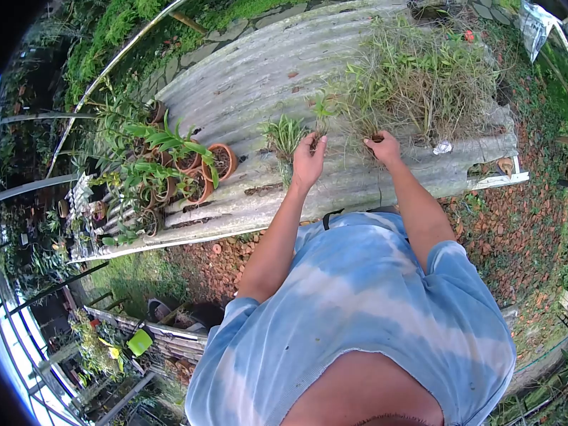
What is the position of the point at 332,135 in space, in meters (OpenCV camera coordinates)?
(0.169, -0.281, 0.738)

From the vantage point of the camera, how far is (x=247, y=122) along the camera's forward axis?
0.852 metres

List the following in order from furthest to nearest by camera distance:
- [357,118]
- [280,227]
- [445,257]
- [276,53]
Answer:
[276,53], [357,118], [280,227], [445,257]

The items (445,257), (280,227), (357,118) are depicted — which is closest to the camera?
(445,257)

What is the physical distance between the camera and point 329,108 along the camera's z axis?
70.1 cm

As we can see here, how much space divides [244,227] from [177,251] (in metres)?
1.243

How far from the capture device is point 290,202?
0.470 metres

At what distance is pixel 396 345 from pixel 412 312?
0.053 metres

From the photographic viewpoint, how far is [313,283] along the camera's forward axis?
11.28 inches

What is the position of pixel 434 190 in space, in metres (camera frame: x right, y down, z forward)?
(0.548, -0.085, 0.658)

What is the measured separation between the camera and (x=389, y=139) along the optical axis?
538 mm

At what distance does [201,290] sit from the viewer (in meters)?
1.833

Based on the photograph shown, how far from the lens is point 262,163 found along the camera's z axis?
85.4 centimetres

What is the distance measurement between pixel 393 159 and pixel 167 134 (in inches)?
28.06

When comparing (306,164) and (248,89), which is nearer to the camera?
(306,164)

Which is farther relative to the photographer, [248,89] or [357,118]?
[248,89]

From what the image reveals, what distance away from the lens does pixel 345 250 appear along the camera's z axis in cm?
36.2

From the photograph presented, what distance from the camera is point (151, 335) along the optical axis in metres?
1.357

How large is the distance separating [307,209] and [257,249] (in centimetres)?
44.0

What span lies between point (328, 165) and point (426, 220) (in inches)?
19.42

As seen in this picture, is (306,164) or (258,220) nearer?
(306,164)

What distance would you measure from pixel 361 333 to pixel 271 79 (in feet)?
2.975

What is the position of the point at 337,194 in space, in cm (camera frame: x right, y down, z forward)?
(19.6, -6.7, 78.6)
